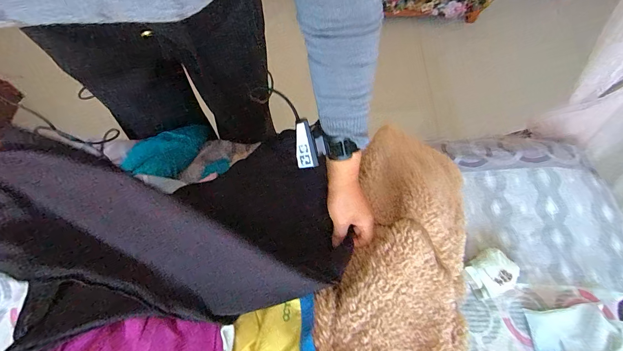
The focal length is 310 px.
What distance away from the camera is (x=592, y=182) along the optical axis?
61.9 cm

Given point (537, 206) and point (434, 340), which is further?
point (537, 206)

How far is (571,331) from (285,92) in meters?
0.802

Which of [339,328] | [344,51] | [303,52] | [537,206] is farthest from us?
[303,52]

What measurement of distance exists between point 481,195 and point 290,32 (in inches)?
23.78

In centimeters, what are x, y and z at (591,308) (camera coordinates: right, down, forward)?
(49.1, 23.3, 54.0)

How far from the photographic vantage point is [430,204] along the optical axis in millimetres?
464

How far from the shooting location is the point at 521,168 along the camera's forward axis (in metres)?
0.636

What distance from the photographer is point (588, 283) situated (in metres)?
0.559

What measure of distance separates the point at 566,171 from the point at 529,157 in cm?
7.5

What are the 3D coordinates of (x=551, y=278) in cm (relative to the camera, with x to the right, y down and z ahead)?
(44.6, 19.2, 57.2)

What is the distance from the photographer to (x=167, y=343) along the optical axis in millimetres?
398

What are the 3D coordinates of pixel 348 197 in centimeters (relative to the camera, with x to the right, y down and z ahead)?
(5.3, 3.2, 44.2)

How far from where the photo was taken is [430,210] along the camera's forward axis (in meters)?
0.460

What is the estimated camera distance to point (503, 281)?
1.797 ft

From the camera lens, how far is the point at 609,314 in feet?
1.752

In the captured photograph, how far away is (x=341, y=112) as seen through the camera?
0.395 metres

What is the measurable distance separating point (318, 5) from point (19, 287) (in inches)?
27.35

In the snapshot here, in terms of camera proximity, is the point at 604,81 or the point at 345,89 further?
the point at 604,81

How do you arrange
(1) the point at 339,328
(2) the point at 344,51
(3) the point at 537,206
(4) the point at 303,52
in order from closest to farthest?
(2) the point at 344,51, (1) the point at 339,328, (3) the point at 537,206, (4) the point at 303,52

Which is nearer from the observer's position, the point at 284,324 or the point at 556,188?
the point at 284,324

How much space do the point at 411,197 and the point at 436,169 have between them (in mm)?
119

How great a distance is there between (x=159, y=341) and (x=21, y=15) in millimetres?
377
